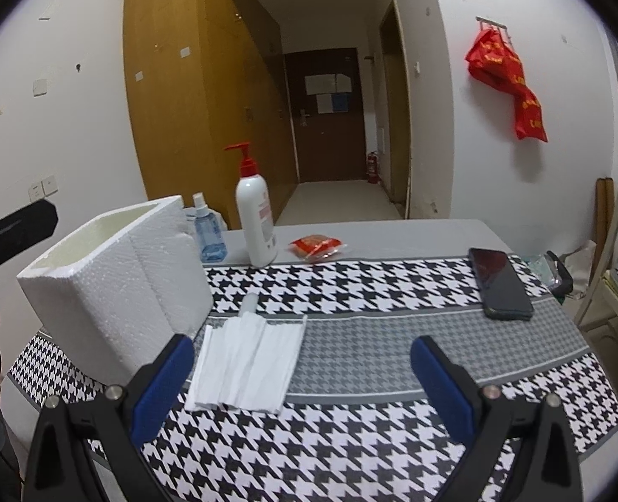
> Which object, the blue spray bottle at (207, 232) or the black phone at (501, 283), has more distance to the camera?
The blue spray bottle.
> Which one is deeper in the image, the red snack packet at (316, 247) or the spot at pixel (397, 399)?
The red snack packet at (316, 247).
> Taking depth into account, what's the distance between the blue spray bottle at (207, 232) and the box at (118, 283)? [inches] No need to be exact.
11 inches.
> What's the depth to the white pump bottle at (256, 219)? [inches] No need to be exact.
15 inches.
> Say whether the table at (386, 232) is located less than 40 inches from the camera that shot this. Yes or no?
Yes.
> Camera distance of the box at (118, 283)? [inches] No need to be exact.
7 inches.
> Taking 20 inches as the threshold, is the white cloth at (249, 364) beyond it from the camera? Yes or no?
No.
> Calculate the distance from the black phone at (501, 283) to the white pump bottle at (256, 219). [inches] No need to be exact.
15 inches.
